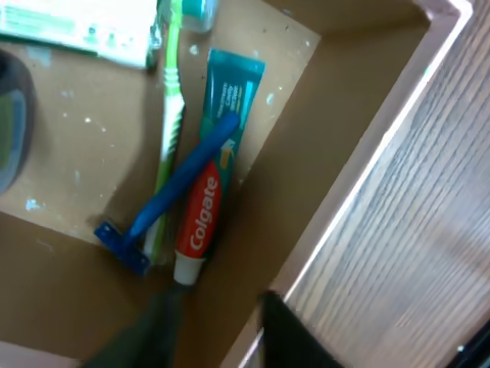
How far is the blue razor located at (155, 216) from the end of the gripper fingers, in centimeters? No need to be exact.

11 cm

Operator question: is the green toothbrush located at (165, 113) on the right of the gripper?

no

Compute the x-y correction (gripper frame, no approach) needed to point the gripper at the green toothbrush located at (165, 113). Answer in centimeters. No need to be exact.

3 cm left and 3 cm up

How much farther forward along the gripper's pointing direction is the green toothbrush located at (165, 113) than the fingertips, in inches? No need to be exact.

4 in

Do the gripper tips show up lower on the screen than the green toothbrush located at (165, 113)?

yes

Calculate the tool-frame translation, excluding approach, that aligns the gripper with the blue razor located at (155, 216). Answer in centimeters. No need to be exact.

3 cm left and 3 cm down

